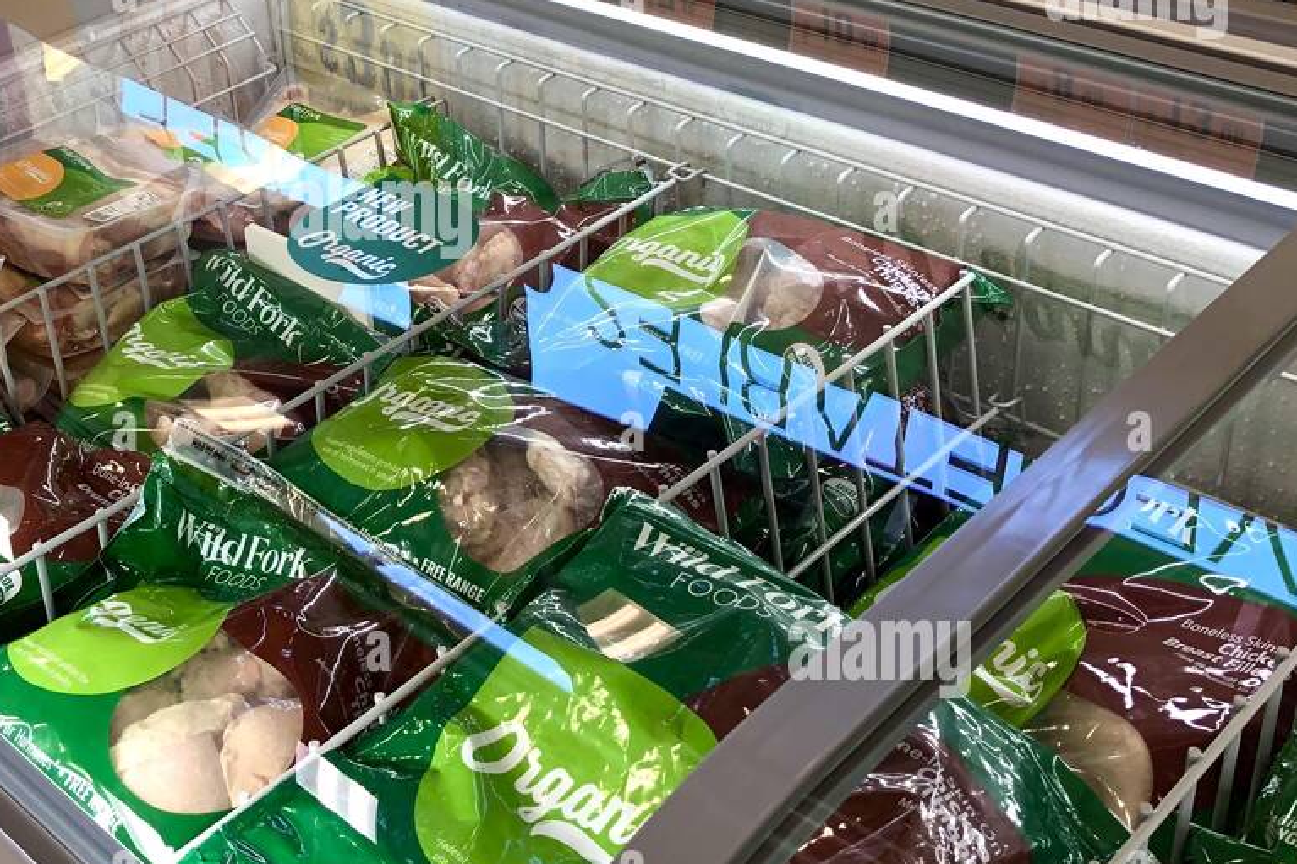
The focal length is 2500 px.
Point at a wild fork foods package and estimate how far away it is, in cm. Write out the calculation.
Location: (584, 776)
Opposite edges: (181, 863), (1059, 770)
Span in the image = √((1059 − 181)² + (863 − 770)²) = 883 px
Actual span ≈ 39.7 cm
Depth = focal length × actual span ÷ span in the image = 2500 × 39.7 ÷ 883 = 112.4 cm
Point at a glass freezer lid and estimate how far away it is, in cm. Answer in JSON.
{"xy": [381, 335], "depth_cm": 150.9}
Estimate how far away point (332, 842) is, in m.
1.163
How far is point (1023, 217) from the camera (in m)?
1.370
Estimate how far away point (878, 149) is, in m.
1.435
